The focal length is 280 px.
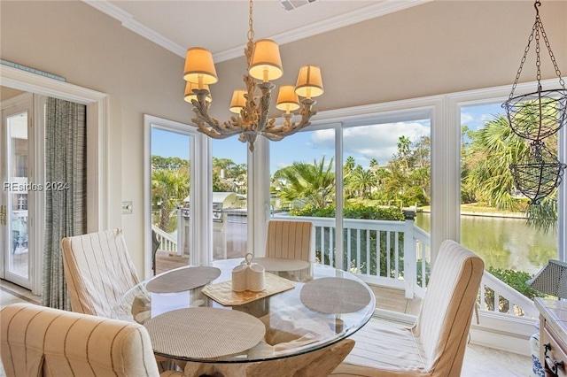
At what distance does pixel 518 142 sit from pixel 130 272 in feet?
10.4

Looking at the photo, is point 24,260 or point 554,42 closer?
point 554,42

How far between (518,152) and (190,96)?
2601 mm

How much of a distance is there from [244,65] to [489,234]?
317 cm

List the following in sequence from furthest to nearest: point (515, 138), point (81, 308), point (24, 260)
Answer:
point (24, 260), point (515, 138), point (81, 308)

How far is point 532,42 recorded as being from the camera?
7.02 ft

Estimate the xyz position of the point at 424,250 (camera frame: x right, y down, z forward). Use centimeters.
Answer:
(158, 70, 311)

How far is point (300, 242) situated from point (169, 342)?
5.25 feet

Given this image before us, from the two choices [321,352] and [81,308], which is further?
[81,308]

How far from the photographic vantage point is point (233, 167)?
3.76 meters

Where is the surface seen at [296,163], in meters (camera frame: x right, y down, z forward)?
(0.15, -0.30, 3.29)

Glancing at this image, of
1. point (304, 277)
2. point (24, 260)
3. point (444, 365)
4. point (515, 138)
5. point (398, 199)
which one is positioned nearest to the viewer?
point (444, 365)

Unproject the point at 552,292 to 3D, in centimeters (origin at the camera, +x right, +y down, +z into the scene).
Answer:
(135, 52, 140)

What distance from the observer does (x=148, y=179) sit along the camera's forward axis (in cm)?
308

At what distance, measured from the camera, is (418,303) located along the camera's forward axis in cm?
312

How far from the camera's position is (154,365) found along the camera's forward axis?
26.4 inches

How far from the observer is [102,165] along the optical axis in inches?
102

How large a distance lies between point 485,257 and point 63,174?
4.22m

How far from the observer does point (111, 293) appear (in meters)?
1.75

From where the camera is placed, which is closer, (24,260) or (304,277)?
(304,277)

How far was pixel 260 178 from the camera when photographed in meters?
3.43

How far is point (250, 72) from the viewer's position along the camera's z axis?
1639mm

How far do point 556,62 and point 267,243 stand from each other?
271 centimetres
